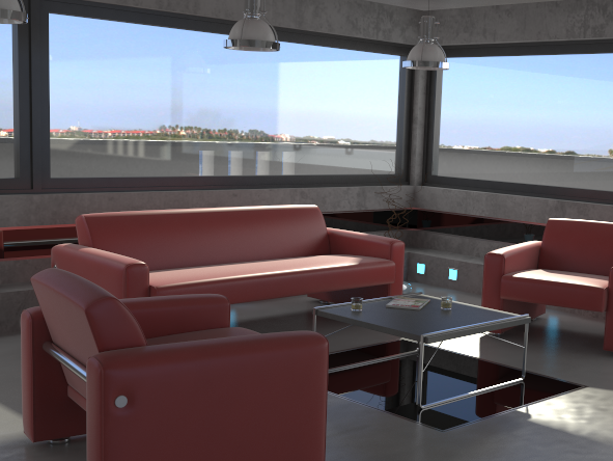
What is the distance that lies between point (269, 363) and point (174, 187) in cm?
441

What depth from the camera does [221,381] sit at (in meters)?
3.79

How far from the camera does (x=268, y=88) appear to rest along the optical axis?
344 inches

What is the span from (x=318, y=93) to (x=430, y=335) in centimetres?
446

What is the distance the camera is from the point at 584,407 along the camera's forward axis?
5280 millimetres

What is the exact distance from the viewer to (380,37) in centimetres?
941

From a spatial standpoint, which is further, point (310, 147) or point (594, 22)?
point (310, 147)

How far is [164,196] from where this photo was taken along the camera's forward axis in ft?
26.1

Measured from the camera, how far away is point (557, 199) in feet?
28.4

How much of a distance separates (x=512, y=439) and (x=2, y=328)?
3903mm

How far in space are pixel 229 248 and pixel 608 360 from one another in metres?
3.02

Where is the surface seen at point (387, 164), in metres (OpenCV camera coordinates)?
(0.87, -0.71, 9.89)

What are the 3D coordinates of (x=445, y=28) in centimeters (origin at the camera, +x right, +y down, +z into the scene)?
(145, -210, 955)

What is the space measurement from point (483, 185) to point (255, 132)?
246 centimetres

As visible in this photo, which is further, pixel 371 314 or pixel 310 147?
pixel 310 147

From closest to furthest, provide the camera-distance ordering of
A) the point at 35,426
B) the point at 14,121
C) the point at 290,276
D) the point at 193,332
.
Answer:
the point at 35,426, the point at 193,332, the point at 290,276, the point at 14,121

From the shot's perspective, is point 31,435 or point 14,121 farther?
point 14,121

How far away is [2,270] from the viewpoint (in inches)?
280

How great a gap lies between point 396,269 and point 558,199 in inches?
82.0

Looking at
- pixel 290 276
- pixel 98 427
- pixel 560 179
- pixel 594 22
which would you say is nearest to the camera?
pixel 98 427

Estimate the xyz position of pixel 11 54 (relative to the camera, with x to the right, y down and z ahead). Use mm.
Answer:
(-2192, -1311, 7147)

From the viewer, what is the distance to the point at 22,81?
7.16 metres

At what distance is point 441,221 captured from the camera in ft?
31.9
